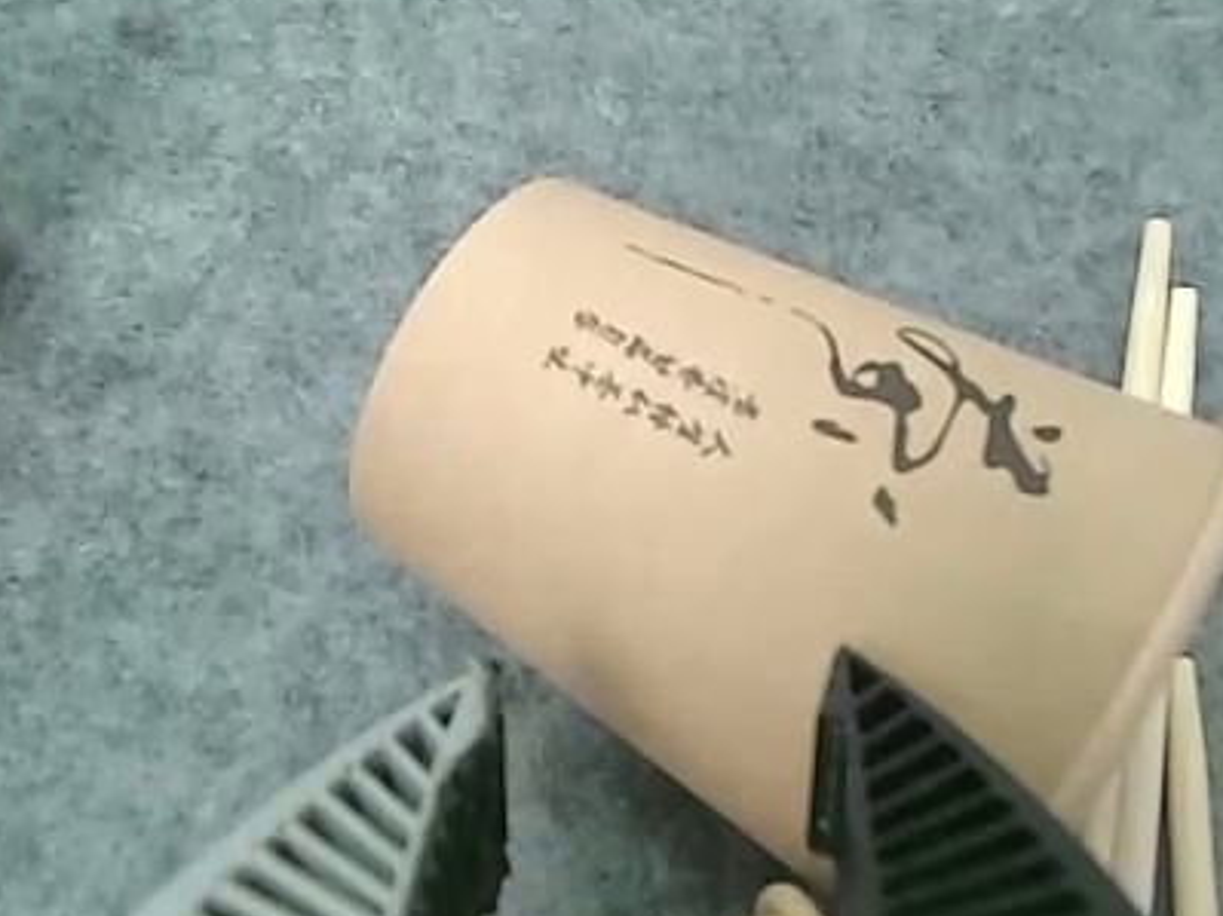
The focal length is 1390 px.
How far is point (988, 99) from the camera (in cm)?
24.6
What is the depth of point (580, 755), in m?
0.192
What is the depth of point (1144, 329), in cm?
22.4
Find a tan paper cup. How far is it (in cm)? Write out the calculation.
Location: (678, 461)
Opposite edges: (362, 413), (1153, 686)
Size in the image = √((1153 - 362)² + (686 - 413)²) = 837 px
True size ≈ 9.0 cm
Depth = focal length × true size / size in the image = 1390 × 9.0 / 837 = 14.9 cm
